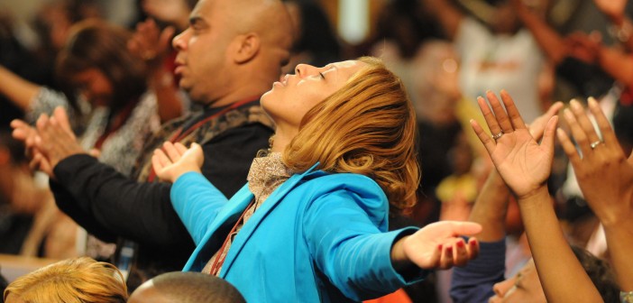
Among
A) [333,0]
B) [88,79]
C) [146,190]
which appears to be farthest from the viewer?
[333,0]

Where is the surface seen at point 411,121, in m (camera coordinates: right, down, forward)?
(0.22, -0.07, 4.51)

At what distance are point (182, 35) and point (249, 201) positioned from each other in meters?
1.62

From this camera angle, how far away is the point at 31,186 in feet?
36.8

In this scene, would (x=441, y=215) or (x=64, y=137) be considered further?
(x=441, y=215)

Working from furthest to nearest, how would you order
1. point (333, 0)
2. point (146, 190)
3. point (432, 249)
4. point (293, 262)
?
point (333, 0) → point (146, 190) → point (293, 262) → point (432, 249)

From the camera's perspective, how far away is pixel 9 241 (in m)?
10.4

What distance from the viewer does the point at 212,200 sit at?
497 centimetres

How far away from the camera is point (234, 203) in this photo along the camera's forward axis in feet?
15.4

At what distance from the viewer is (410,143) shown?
448 cm

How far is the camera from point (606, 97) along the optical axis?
907cm

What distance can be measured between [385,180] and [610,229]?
1.75 ft

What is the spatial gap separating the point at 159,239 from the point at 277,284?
56.8 inches

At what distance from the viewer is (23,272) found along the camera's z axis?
699cm

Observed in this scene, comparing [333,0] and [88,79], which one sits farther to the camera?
[333,0]

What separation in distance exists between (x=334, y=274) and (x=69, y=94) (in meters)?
5.65

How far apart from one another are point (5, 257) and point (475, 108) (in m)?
3.42

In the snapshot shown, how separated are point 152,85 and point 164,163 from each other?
6.60ft

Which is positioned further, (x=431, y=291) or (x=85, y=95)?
(x=85, y=95)

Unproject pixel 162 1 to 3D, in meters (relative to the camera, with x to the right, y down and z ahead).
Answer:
(-0.72, -0.70, 9.25)

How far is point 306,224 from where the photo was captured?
4081 mm

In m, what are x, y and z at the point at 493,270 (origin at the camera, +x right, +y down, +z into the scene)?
(0.51, 0.34, 5.74)

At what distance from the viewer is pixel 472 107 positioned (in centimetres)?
1149
